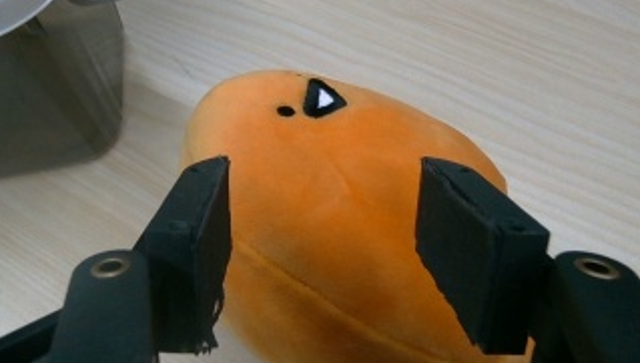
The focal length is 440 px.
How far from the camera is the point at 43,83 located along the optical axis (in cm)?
18.7

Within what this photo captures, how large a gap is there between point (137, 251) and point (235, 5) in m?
0.283

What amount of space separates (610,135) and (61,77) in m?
0.311

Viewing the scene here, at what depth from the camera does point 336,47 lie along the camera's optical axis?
30.0cm

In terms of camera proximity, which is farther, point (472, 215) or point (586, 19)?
point (586, 19)

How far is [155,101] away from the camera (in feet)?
0.894

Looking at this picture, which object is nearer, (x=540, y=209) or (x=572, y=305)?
(x=572, y=305)

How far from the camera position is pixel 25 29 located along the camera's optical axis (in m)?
0.155

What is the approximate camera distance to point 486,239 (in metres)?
0.076

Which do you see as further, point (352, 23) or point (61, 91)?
point (352, 23)

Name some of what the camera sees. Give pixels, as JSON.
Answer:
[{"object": "plush toy", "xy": [313, 151]}]

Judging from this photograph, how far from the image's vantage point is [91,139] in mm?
240

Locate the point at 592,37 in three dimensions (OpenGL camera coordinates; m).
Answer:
(0.191, 0.102, -0.315)

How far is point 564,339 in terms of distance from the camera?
0.067 m

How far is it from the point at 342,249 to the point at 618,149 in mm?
242

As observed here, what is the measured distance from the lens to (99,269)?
0.065 m

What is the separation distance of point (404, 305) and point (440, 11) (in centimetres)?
27.2

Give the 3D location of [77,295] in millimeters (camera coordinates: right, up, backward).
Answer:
(-34, -16, -59)
